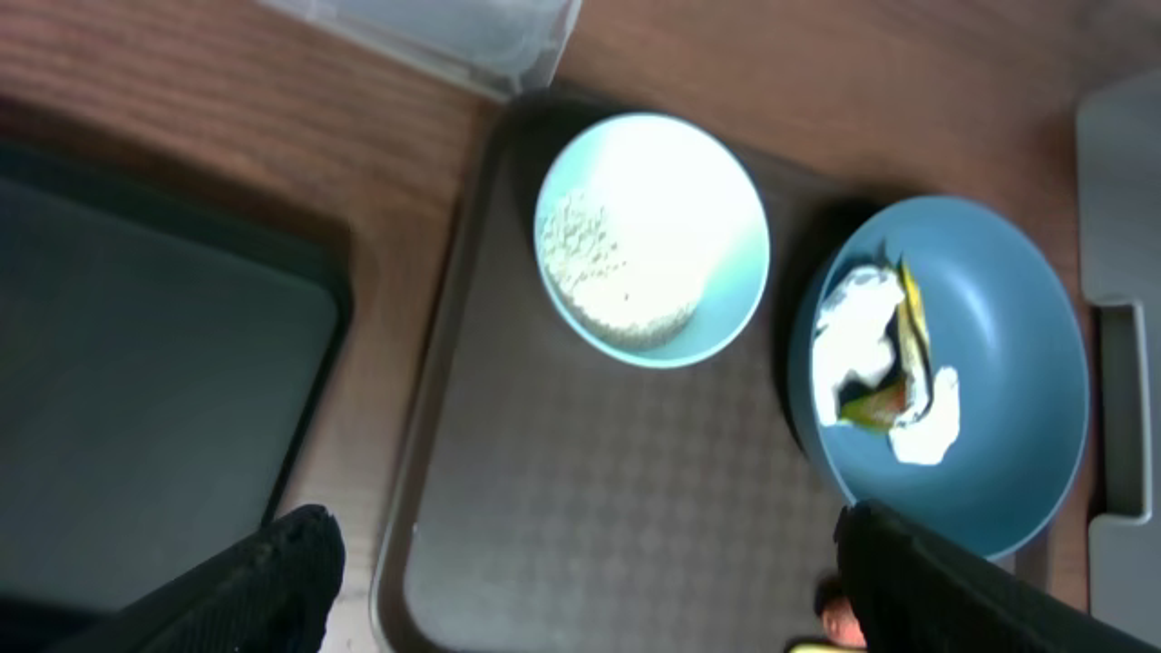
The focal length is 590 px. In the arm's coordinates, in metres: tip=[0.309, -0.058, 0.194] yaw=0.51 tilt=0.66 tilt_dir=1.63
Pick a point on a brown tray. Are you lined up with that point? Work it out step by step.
Brown tray: pixel (614, 508)
Where the gripper would land if lowered vertically: (448, 446)
Gap right in the image ≈ 0.085 m
Gap up in the image ≈ -0.033 m
Image right, in the arm's axes = (cos(yaw), sin(yaw)) = (cos(0.51), sin(0.51)) = (0.873, 0.488)
Image up, in the arm's axes = (-sin(yaw), cos(yaw)) = (-0.488, 0.873)
Move = gap right × image right + gap up × image up = 0.085 × (0.873, 0.488) + (-0.033) × (-0.488, 0.873) = (0.090, 0.013) m
Target = tip + move = (0.309, -0.058) + (0.090, 0.013) = (0.399, -0.045) m
Distance to move = √(0.090² + 0.013²) = 0.091 m
Lined up (within 0.02 m)? 0.091 ≥ 0.02, so no
